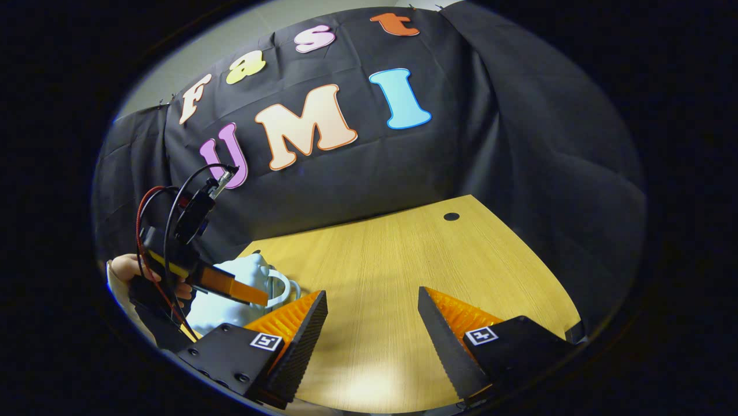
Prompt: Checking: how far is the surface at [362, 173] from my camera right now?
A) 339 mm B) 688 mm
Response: B

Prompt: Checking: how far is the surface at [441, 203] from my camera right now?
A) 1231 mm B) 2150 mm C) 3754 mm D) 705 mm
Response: D

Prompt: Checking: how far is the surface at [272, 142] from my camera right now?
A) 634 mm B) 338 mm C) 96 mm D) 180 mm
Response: A

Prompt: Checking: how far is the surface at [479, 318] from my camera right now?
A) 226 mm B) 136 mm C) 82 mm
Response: C

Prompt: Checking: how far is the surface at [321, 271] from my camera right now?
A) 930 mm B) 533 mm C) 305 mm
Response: B

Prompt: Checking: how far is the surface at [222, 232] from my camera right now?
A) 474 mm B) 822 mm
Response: B

